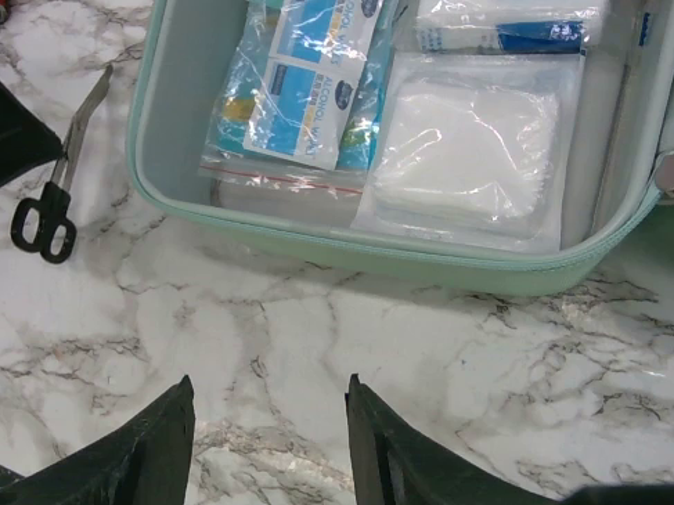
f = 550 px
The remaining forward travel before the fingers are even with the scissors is 204 millimetres.
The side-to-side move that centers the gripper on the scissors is 147 millimetres left.
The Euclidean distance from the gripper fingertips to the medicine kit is 177 millimetres.
